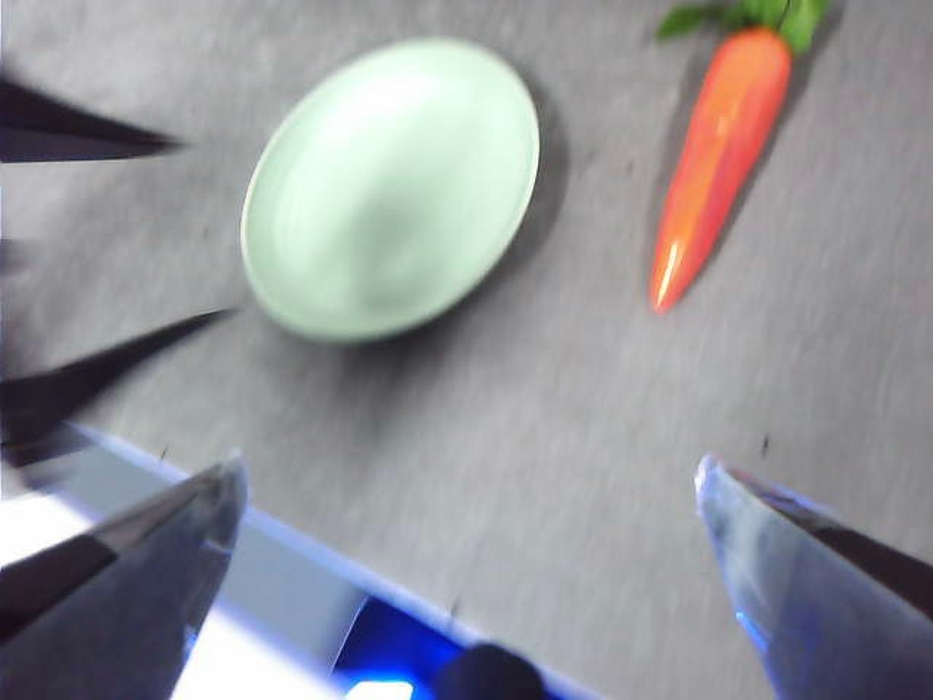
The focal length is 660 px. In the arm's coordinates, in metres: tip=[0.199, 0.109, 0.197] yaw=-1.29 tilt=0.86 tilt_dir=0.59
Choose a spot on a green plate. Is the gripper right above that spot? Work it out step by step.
Green plate: pixel (394, 183)
Going straight down, the gripper lands at: (612, 578)
Offset right in the picture ≈ -0.121 m
Offset up in the picture ≈ 0.245 m
Picture right, in the arm's axes = (cos(yaw), sin(yaw)) = (cos(-1.29), sin(-1.29)) = (0.277, -0.961)
Picture up, in the arm's axes = (-sin(yaw), cos(yaw)) = (0.961, 0.277)
Move = offset right × picture right + offset up × picture up = -0.121 × (0.277, -0.961) + 0.245 × (0.961, 0.277) = (0.202, 0.184) m
New position = tip + move = (0.199, 0.109) + (0.202, 0.184) = (0.401, 0.293) m
Distance to move = √(0.202² + 0.184²) = 0.273 m
Lined up (within 0.02 m)? 0.273 ≥ 0.02, so no
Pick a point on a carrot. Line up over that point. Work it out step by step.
Carrot: pixel (744, 91)
Going straight down, the gripper lands at: (612, 578)
Offset right in the picture ≈ 0.087 m
Offset up in the picture ≈ 0.218 m
Picture right, in the arm's axes = (cos(yaw), sin(yaw)) = (cos(-1.29), sin(-1.29)) = (0.277, -0.961)
Picture up, in the arm's axes = (-sin(yaw), cos(yaw)) = (0.961, 0.277)
Move = offset right × picture right + offset up × picture up = 0.087 × (0.277, -0.961) + 0.218 × (0.961, 0.277) = (0.234, -0.023) m
New position = tip + move = (0.199, 0.109) + (0.234, -0.023) = (0.433, 0.086) m
Distance to move = √(0.234² + (-0.023)²) = 0.235 m
Lined up to begin with (within 0.02 m)? 0.235 ≥ 0.02, so no
